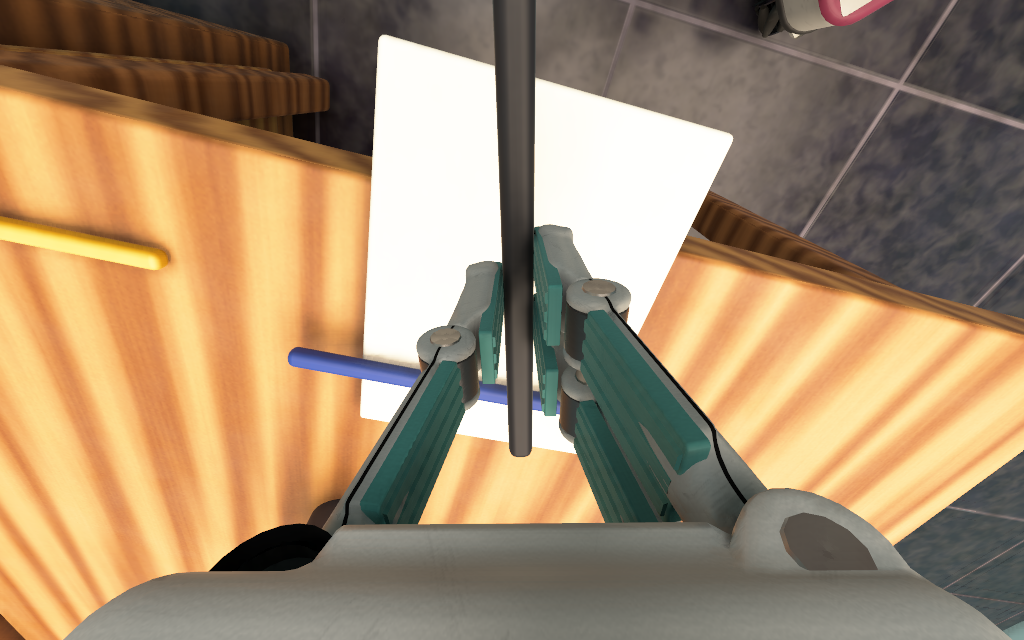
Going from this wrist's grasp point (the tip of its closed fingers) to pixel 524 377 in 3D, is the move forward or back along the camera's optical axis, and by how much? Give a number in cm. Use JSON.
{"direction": "forward", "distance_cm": 2.4}

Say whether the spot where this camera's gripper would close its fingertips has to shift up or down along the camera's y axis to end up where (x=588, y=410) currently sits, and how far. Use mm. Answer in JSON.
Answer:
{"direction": "down", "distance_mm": 27}

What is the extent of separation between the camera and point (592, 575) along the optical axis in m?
0.036

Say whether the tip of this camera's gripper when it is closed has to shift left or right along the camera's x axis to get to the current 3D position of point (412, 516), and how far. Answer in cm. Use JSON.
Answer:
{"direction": "left", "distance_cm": 2.1}

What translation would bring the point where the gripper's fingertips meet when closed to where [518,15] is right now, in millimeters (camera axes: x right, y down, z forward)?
(-1, -71, -35)

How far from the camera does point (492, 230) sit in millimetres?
194

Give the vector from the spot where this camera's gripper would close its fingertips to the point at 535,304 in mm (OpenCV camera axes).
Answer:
(6, -1, 10)

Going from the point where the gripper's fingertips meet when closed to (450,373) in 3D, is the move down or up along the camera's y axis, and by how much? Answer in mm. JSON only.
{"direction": "down", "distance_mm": 17}

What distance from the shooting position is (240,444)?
0.294 meters

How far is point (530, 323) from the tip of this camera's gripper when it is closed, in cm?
1.5

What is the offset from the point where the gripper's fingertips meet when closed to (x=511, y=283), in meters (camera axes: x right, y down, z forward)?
(-0.002, -0.008, 0.003)

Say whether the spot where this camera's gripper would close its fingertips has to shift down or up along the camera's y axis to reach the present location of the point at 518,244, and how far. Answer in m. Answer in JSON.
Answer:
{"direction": "up", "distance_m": 0.020}

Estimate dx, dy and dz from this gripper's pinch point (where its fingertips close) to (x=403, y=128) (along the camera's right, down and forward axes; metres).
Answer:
(-0.051, -0.080, 0.040)

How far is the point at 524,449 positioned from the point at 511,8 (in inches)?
6.28

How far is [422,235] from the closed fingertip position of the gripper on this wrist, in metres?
0.090

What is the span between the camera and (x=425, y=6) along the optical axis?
74.5cm

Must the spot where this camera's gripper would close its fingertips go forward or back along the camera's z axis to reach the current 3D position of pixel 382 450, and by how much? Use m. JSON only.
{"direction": "back", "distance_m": 0.063}

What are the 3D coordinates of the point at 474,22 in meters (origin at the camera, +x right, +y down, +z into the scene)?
(-0.074, -0.589, 0.757)
